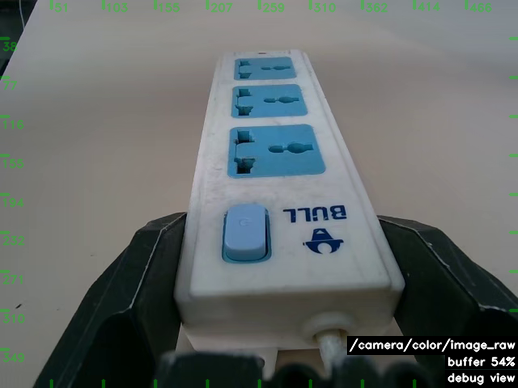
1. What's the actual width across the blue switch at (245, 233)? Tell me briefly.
About 1.1 cm across.
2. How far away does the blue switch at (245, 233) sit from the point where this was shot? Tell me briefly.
Maybe 7.8 cm.
